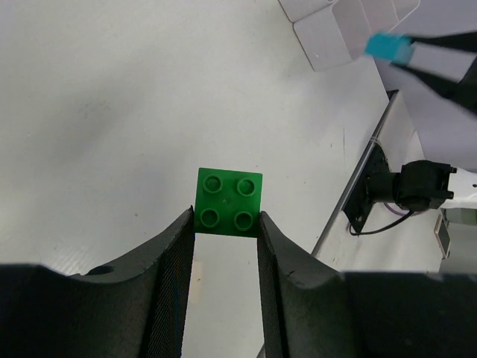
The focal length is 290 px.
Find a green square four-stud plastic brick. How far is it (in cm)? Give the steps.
Pixel: (229, 194)
Endpoints: (196, 199), (259, 205)
Size in pixels = sqrt((259 - 196)**2 + (205 - 199)**2) = 63 px
Physical size ~ 3.0 cm
Distance from the camera = focal length * physical size / size in pixels = 290 * 3.0 / 63 = 13.8 cm
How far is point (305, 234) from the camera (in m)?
0.495
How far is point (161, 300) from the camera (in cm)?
8.2
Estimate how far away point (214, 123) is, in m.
0.373
